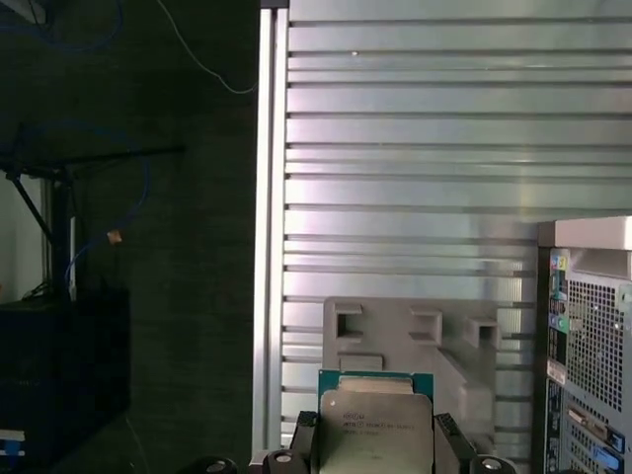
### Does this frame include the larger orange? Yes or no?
no

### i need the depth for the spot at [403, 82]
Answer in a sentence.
It's about 49.5cm away.

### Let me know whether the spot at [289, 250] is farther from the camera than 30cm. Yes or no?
yes

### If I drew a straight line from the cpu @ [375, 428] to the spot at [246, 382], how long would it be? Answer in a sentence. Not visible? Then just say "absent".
The distance is about 131.0cm.

